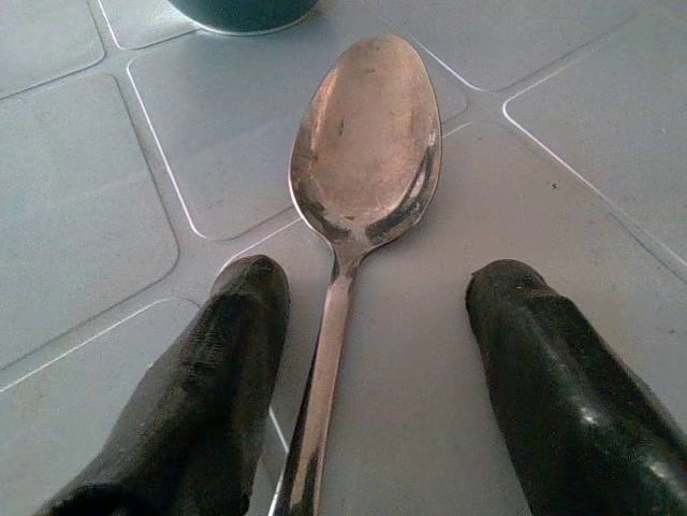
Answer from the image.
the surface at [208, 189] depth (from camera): 4.9 inches
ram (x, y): no ram in this image
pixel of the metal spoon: [364, 140]
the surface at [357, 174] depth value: 4.6 inches
